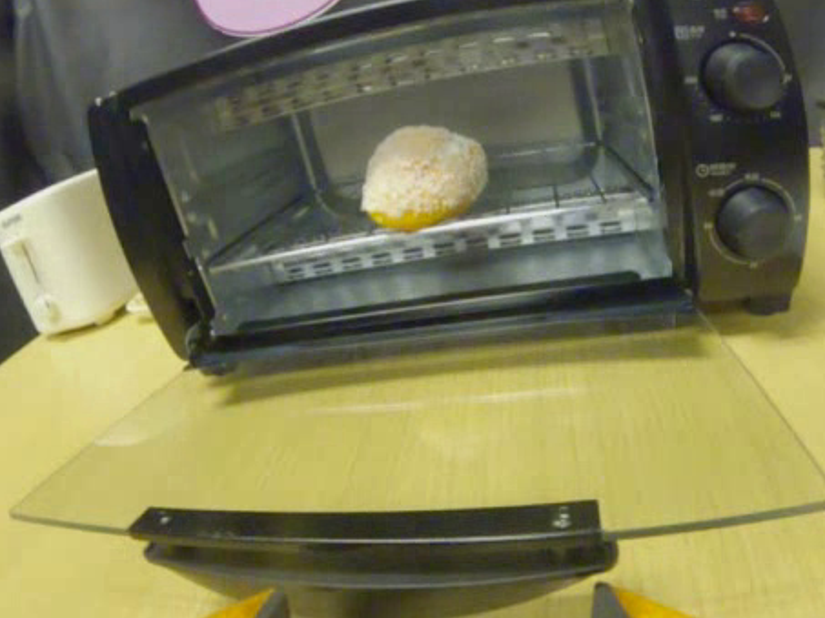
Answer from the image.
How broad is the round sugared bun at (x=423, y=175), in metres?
The breadth of the round sugared bun at (x=423, y=175) is about 0.059 metres.
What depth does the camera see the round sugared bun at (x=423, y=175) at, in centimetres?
The camera sees the round sugared bun at (x=423, y=175) at a depth of 26.4 centimetres.
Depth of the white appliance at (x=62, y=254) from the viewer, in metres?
In camera coordinates, the white appliance at (x=62, y=254) has a depth of 0.492 metres.
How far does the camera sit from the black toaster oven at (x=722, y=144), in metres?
The depth of the black toaster oven at (x=722, y=144) is 0.222 metres.
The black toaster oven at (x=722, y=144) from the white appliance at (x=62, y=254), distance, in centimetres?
Between the black toaster oven at (x=722, y=144) and the white appliance at (x=62, y=254), the distance is 56.4 centimetres.
